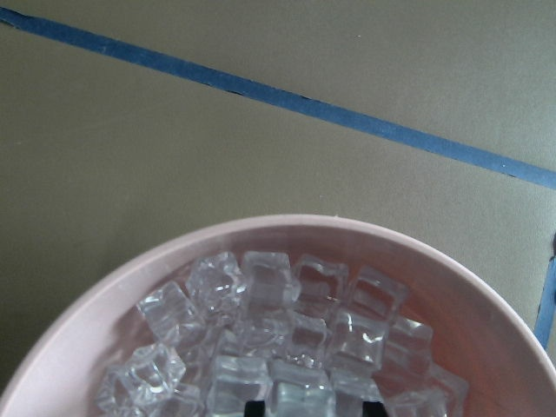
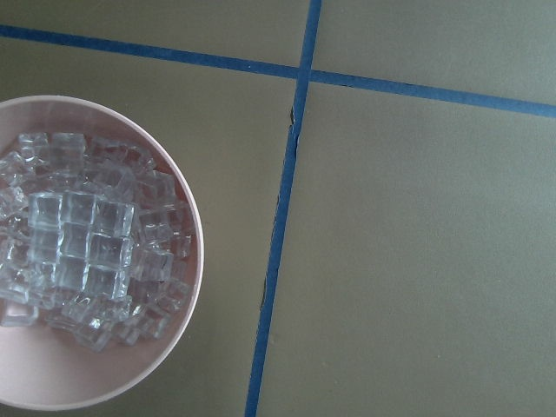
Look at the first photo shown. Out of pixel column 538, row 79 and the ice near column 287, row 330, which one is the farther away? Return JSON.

{"answer": "pixel column 538, row 79"}

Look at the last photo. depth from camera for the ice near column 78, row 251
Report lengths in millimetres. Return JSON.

{"answer_mm": 296}

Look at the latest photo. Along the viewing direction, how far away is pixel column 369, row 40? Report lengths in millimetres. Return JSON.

{"answer_mm": 345}

